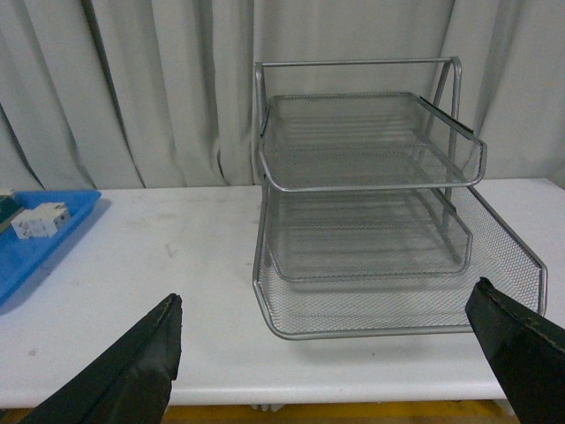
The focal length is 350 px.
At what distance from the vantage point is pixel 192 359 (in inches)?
15.58

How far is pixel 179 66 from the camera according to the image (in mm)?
593

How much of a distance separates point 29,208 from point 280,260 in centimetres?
50.9

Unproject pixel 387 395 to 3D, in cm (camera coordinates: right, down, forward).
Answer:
(10.8, 18.3, 35.7)

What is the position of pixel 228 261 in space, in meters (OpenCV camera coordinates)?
(-0.085, 0.069, 0.546)

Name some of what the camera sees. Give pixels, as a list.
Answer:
- rack [371, 185]

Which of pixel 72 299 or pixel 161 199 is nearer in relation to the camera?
pixel 72 299

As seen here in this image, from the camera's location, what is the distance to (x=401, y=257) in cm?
53.7

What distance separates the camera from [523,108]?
62.7 centimetres

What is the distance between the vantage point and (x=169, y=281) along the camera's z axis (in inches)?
20.05

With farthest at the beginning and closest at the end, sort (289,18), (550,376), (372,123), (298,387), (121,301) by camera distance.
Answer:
(372,123)
(289,18)
(121,301)
(298,387)
(550,376)

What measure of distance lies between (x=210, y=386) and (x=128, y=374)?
13.11 inches

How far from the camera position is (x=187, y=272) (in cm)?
52.3

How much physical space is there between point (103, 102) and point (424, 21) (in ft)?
1.895

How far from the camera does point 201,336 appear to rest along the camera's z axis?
1.386 ft

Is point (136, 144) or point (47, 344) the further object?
point (136, 144)

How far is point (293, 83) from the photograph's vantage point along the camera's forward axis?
25.05 inches
